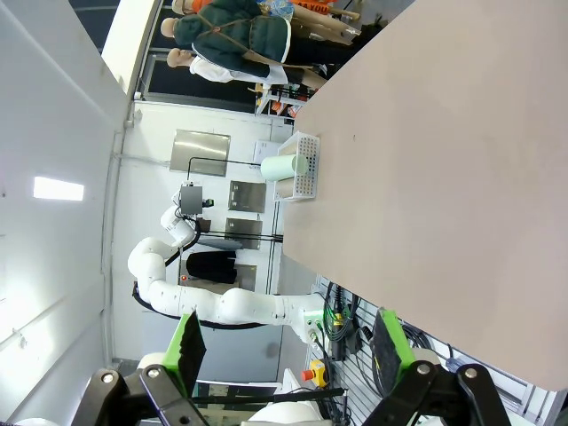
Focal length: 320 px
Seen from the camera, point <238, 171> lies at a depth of 4333 mm.
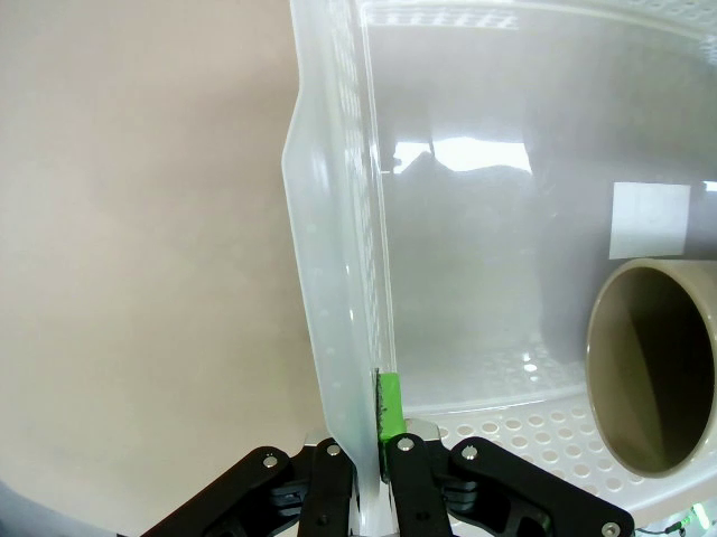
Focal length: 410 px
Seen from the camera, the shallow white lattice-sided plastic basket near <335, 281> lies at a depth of 84 mm.
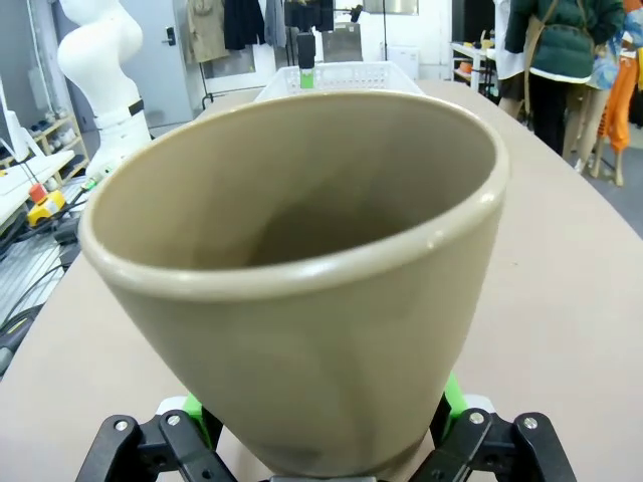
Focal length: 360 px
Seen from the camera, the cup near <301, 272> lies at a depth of 50 mm.
